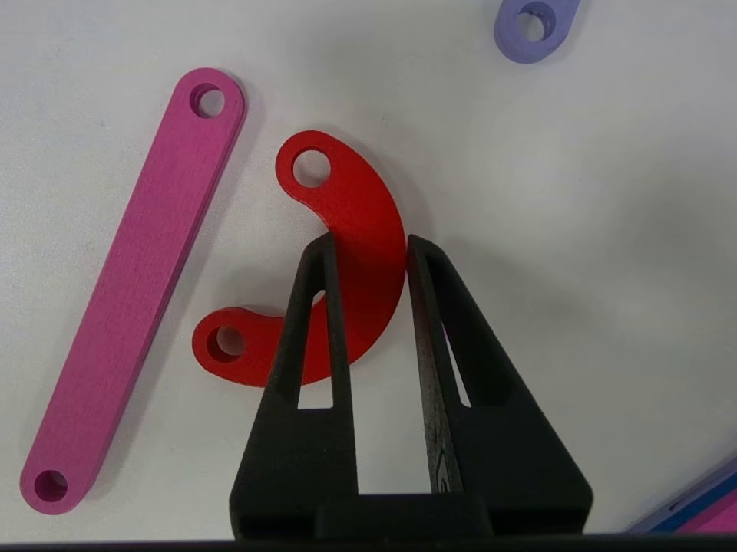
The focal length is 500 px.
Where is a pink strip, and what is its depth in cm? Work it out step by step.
Position in the image: (194, 136)
Edges: (41, 512), (222, 73)
Span in the image = √((222 − 41)² + (512 − 73)²) = 475 px
Real span ≈ 12.7 cm
Distance from the camera = focal length × real span ÷ span in the image = 500 × 12.7 ÷ 475 = 13.4 cm
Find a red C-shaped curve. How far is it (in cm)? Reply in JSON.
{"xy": [351, 202], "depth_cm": 12.3}
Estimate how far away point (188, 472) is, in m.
0.141
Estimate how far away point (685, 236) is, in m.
0.138
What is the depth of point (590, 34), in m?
0.134
